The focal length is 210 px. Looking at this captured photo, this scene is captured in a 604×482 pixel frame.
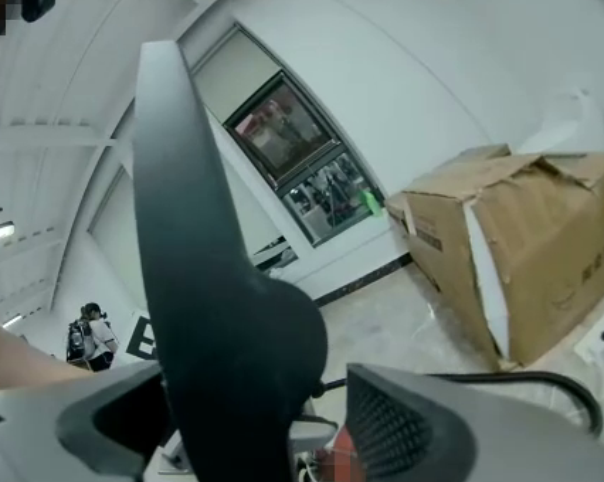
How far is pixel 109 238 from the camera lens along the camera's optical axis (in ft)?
7.196

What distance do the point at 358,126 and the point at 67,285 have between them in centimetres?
510.4

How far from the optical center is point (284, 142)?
183.9 cm

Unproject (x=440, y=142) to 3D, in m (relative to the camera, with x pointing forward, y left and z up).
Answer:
(1.383, -0.996, 0.690)

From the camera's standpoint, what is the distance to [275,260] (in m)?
2.405

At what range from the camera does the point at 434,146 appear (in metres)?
1.398

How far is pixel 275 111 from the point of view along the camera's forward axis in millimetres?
1766

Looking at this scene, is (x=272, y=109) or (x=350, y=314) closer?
(x=350, y=314)

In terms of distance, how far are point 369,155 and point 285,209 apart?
0.823m

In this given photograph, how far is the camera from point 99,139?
147.4 cm

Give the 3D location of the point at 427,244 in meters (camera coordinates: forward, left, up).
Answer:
(0.801, -0.486, -0.009)

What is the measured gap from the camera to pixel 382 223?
1.622 meters

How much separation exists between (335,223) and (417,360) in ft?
4.312

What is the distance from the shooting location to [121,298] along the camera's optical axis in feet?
7.333

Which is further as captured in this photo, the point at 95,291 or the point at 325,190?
the point at 95,291

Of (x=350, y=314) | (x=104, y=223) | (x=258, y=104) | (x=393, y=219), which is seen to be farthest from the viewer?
(x=104, y=223)

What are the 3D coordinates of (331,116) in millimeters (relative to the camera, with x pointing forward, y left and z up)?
(1477, -237, 900)

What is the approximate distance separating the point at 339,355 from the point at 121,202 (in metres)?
2.831

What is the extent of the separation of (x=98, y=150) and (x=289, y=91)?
81.80 inches

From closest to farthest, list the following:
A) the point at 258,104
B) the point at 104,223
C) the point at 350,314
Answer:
the point at 350,314 < the point at 258,104 < the point at 104,223

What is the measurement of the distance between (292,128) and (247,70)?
2.226 feet

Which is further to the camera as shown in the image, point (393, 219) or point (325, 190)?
point (325, 190)

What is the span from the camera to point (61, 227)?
1942 mm
